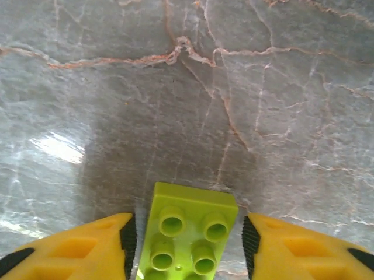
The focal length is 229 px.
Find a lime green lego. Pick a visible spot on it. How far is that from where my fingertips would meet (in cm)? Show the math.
Where the fingertips would meet: at (190, 223), depth ≈ 9.3 cm
Lime green lego: at (185, 248), depth ≈ 9.0 cm
Ahead = object depth - fingertip depth = 9.0 - 9.3 = -0.3 cm
Right of the fingertips ≈ -0.2 cm
Down from the fingertips ≈ 0.9 cm
Distance = sqrt(ahead^2 + right^2 + down^2) = sqrt((-0.3)^2 + (-0.2)^2 + 0.9^2) = 1.0 cm
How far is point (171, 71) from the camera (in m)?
0.074
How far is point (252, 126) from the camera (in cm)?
8.3
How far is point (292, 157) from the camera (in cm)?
8.9
